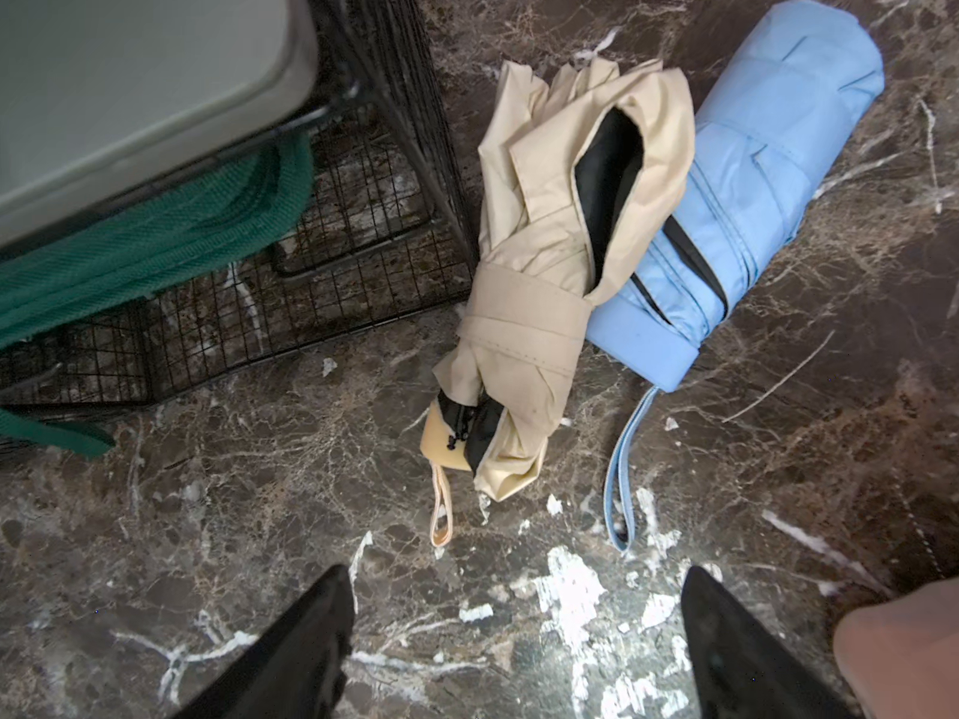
From the end effector fingertips to the beige umbrella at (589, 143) it is 0.132 meters.
